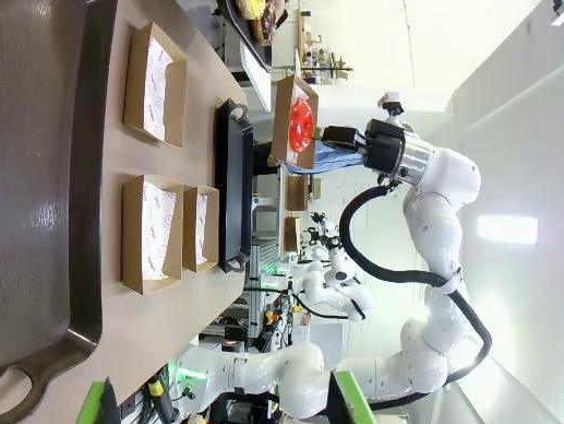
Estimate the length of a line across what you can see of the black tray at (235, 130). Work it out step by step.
True size ≈ 40.5 cm
Edges: (234, 103), (234, 271)
Apparent size = 271 - 103 = 168 px
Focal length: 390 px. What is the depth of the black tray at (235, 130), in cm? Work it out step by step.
Distance from the camera = focal length * true size / apparent size = 390 * 40.5 / 168 = 94.0 cm
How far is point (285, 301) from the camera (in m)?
3.070
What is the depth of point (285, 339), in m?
3.037
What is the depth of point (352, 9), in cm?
398.2
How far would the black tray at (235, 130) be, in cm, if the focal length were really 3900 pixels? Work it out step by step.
Distance from the camera = focal length * true size / apparent size = 3900 * 40.5 / 168 = 940.2 cm
